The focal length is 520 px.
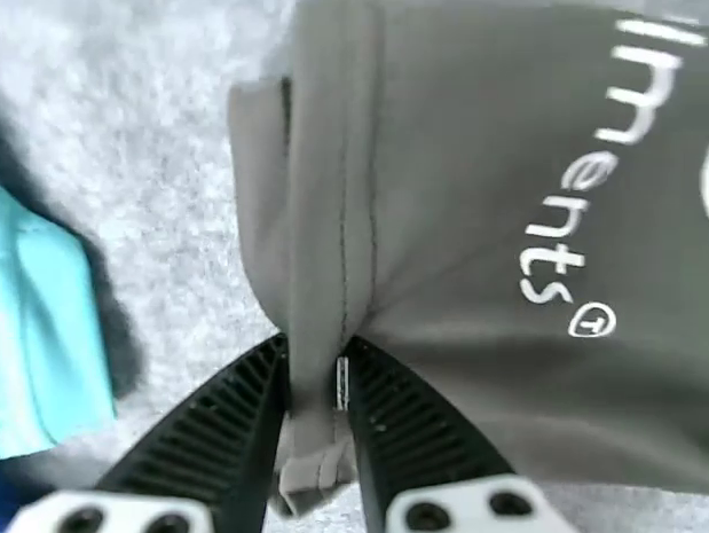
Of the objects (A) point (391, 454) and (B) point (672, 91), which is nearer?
(A) point (391, 454)

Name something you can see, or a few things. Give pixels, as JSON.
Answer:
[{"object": "dark shirt", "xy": [477, 183]}]

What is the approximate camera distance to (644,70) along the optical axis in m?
0.120

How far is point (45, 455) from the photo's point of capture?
0.618 ft

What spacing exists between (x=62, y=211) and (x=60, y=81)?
34 millimetres

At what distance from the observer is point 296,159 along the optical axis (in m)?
0.121

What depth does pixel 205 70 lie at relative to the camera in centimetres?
12.2

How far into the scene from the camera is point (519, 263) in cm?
14.6

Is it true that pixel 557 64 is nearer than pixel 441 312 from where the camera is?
Yes

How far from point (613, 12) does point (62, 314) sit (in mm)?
154

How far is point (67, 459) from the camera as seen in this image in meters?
0.189

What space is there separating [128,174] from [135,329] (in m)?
0.051

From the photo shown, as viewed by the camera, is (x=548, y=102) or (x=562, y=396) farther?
(x=562, y=396)

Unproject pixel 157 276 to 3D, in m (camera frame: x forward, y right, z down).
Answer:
(0.150, -0.057, 0.003)

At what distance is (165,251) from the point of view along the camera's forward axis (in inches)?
5.76

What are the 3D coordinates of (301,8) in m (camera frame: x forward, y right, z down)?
(0.114, -0.012, -0.057)

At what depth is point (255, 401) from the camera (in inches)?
4.06
